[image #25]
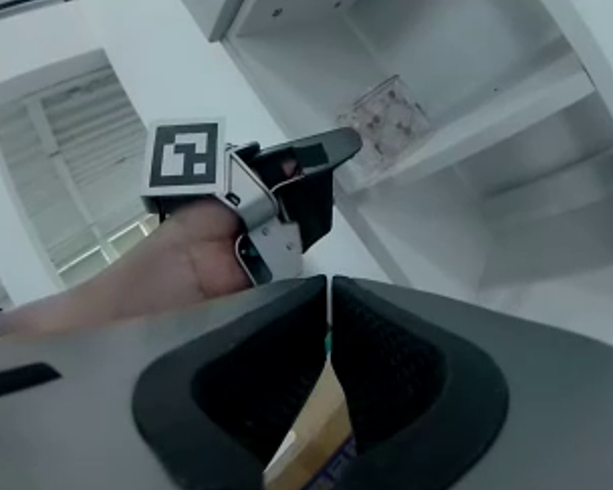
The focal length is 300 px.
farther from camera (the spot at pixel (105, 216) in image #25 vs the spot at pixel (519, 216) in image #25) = spot at pixel (105, 216) in image #25
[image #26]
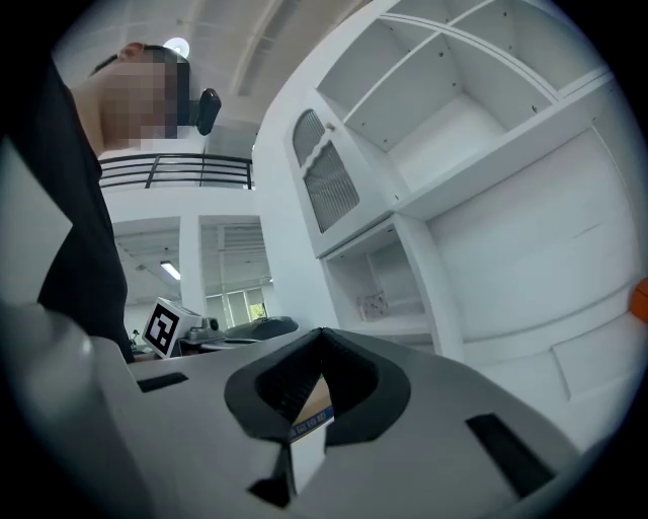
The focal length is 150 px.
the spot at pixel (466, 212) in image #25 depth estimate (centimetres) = 46.5
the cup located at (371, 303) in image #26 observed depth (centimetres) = 56.0
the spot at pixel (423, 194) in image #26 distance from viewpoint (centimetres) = 25.2
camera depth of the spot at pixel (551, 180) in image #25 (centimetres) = 38.5
